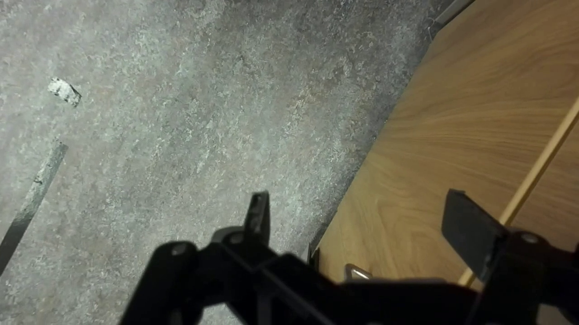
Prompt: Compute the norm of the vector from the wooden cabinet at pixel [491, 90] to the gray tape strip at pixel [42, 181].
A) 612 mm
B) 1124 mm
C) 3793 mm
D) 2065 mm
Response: B

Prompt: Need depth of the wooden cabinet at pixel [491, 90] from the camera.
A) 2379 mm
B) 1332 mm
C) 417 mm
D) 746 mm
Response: C

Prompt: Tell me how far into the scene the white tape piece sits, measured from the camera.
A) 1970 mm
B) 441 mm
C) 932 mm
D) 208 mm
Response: C

